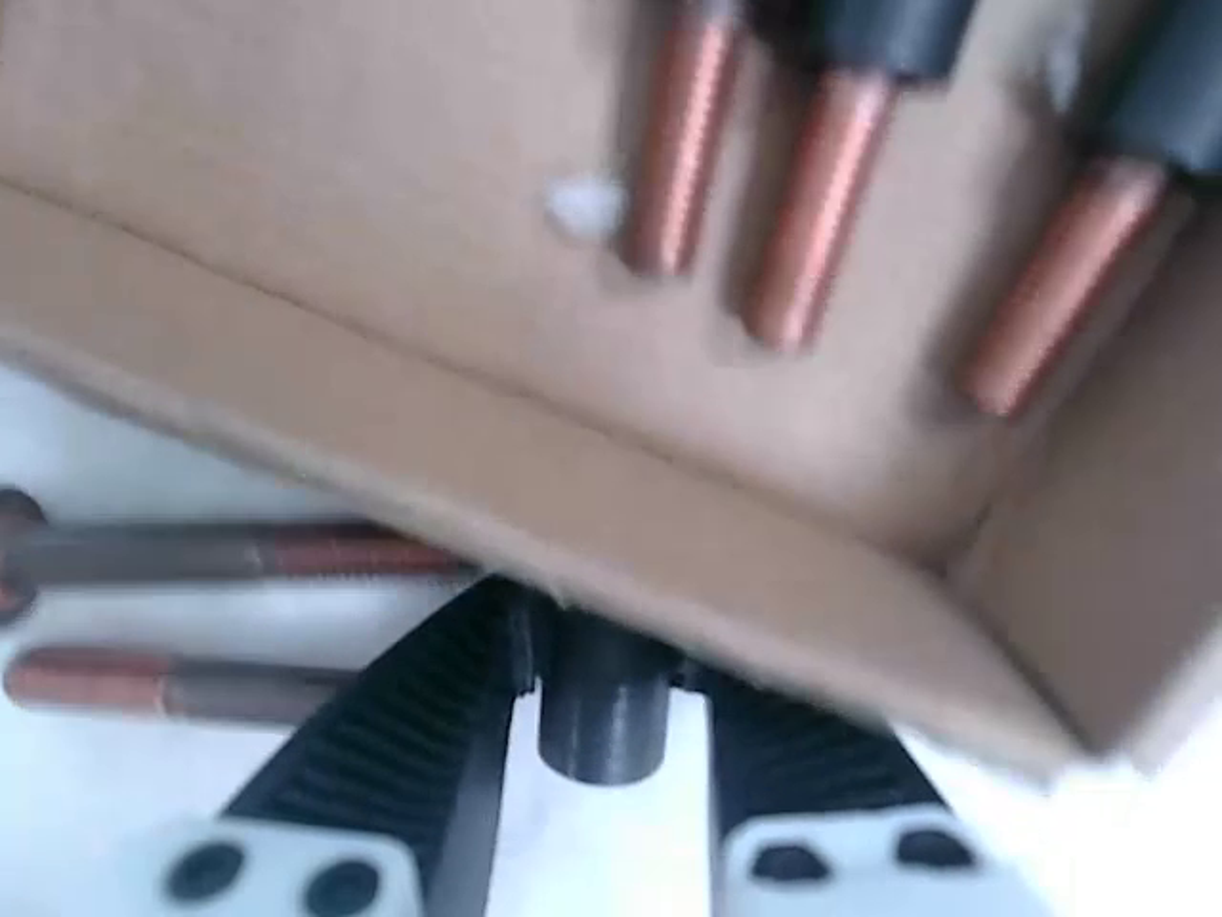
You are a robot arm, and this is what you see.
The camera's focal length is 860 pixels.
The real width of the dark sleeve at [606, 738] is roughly 1.8 centimeters.
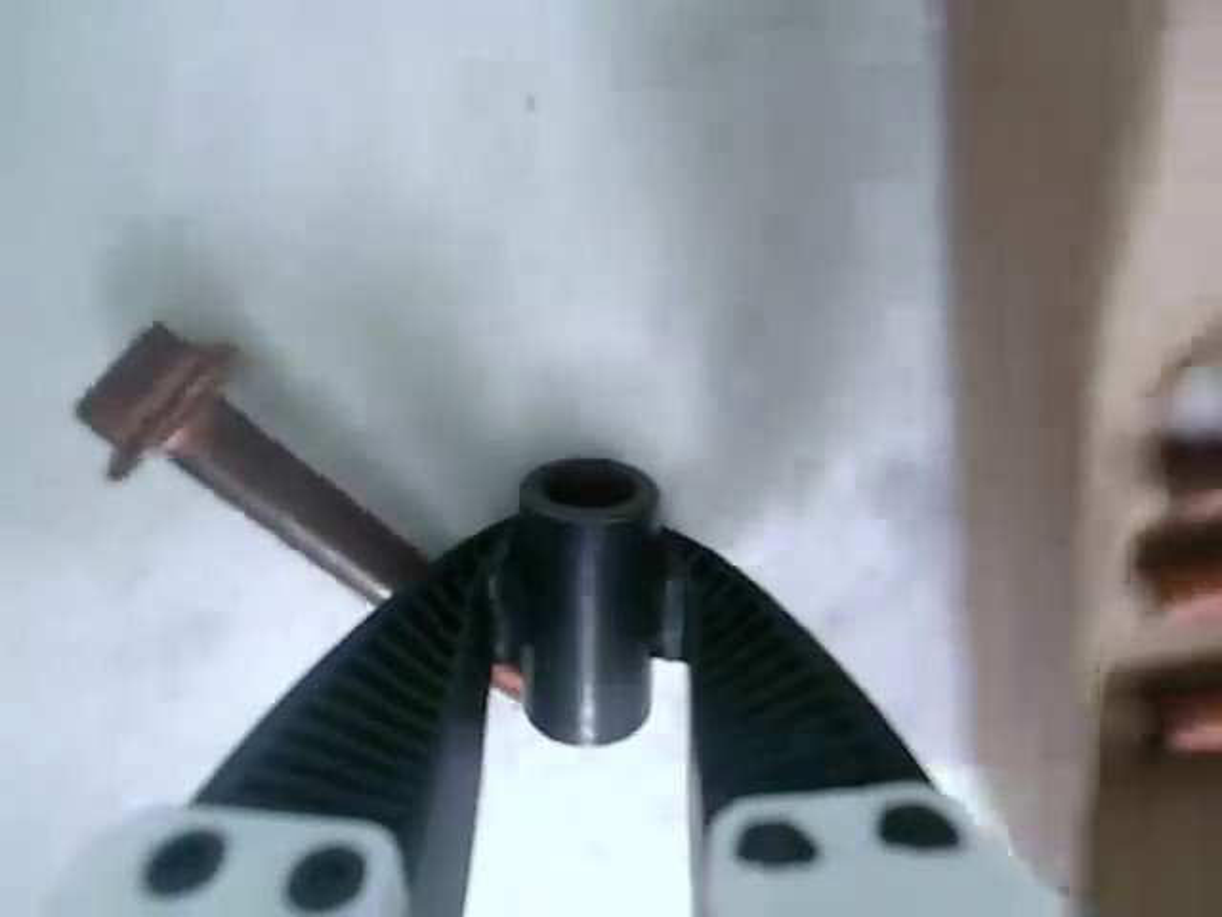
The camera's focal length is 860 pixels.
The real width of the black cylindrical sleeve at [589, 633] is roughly 2.2 centimeters.
